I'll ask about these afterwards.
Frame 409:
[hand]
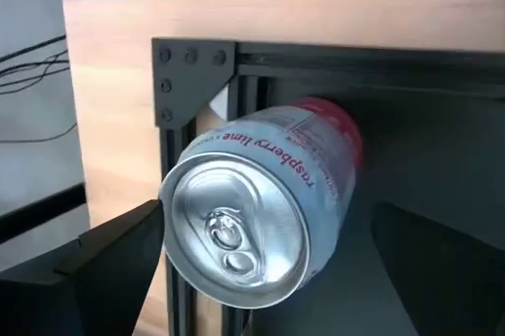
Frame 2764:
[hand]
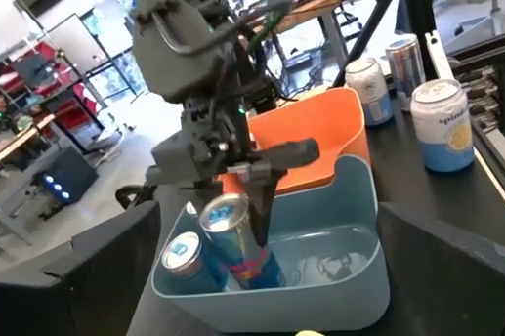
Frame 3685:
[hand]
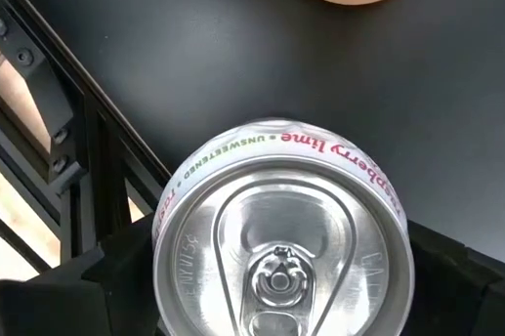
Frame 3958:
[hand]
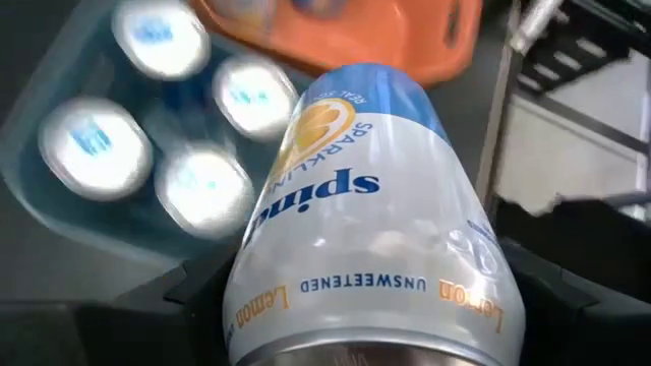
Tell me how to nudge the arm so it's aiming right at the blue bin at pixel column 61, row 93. Left by 18.6 cm; up by 4.0 cm.
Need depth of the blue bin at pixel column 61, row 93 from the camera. Approx. 21.4 cm.
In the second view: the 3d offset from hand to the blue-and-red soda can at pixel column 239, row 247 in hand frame Left by 1.2 cm; down by 13.0 cm; forward by 17.0 cm.
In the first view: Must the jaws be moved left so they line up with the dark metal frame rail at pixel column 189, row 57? Yes.
